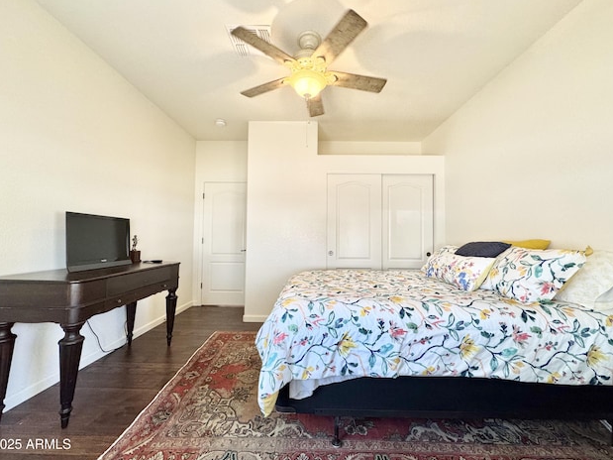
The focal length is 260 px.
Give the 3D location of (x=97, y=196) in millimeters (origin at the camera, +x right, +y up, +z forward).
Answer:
(-1844, 294, 2312)

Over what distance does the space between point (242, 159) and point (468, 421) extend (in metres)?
4.05

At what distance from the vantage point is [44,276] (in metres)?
1.61

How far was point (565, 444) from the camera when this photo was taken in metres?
1.39

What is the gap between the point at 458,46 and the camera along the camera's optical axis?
2.05m

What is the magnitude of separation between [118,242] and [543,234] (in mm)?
3481

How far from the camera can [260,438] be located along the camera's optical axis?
144 centimetres

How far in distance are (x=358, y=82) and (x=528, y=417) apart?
7.76 ft

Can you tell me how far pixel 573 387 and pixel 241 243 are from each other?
383cm

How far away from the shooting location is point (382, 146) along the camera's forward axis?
13.6 feet

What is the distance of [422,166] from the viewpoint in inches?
137

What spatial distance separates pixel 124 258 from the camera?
2.38 metres

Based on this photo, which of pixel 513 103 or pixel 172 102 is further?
pixel 172 102

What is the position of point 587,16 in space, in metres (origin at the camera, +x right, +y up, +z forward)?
(1.79, 1.36, 1.63)

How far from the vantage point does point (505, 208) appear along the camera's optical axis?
7.69 feet

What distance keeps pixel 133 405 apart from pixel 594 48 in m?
3.68

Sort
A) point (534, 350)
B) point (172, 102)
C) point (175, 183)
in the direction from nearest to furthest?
point (534, 350), point (172, 102), point (175, 183)

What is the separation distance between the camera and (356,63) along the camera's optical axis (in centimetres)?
227

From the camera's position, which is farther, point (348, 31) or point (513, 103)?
point (513, 103)

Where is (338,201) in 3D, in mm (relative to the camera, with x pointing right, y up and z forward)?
(426, 379, 3481)

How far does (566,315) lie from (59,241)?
3239 millimetres

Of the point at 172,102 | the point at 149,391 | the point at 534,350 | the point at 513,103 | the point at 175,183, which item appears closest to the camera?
the point at 534,350

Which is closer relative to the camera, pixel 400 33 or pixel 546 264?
pixel 546 264
